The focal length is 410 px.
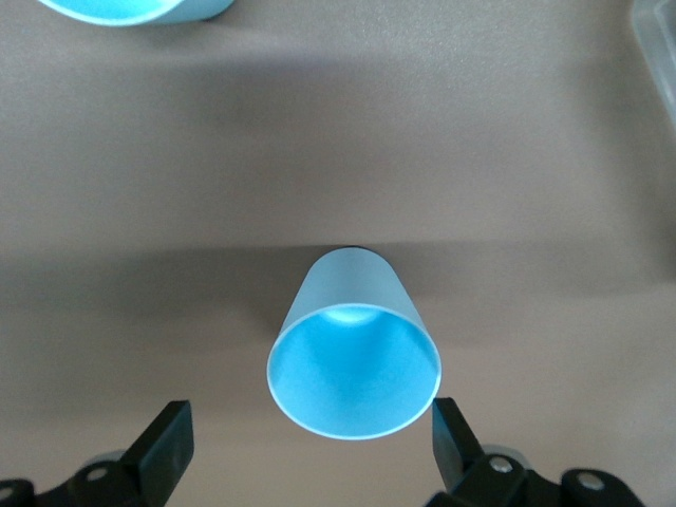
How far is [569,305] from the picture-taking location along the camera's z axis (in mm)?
263

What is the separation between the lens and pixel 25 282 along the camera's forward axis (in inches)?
10.29

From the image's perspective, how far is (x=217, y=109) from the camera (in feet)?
0.711

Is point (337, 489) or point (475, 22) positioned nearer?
point (475, 22)

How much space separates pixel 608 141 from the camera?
0.721ft

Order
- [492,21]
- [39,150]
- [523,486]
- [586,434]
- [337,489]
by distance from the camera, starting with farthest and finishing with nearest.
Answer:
[337,489]
[586,434]
[39,150]
[492,21]
[523,486]

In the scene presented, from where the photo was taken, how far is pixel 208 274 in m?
0.258

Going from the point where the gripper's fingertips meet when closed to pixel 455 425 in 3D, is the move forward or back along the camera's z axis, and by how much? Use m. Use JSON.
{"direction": "back", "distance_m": 0.039}

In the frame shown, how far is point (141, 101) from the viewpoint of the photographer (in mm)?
216

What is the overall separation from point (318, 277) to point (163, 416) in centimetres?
10.3

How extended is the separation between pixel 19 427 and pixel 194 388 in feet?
0.485

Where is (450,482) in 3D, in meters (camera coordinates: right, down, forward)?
(0.033, 0.068, 0.122)

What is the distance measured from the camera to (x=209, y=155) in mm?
227

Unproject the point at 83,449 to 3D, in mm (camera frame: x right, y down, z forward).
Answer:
(-205, 155, 323)

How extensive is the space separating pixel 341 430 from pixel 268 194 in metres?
0.132

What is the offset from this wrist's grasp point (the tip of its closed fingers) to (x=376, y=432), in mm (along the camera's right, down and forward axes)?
(28, 23, 27)

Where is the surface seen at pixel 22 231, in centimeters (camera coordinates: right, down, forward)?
(-19.4, -1.4, 24.7)

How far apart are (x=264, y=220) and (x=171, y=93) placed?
0.083 meters

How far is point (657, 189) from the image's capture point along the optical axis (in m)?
0.231

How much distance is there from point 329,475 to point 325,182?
9.57 inches

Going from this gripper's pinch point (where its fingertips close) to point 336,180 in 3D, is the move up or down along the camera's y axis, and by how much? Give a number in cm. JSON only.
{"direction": "up", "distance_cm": 10.2}

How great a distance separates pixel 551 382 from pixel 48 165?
353mm

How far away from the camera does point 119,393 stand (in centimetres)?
29.8

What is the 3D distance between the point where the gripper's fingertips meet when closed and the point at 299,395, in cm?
4.4

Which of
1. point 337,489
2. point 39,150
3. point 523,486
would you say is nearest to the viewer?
point 523,486

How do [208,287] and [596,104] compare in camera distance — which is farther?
[208,287]

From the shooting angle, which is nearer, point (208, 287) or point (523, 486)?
point (523, 486)
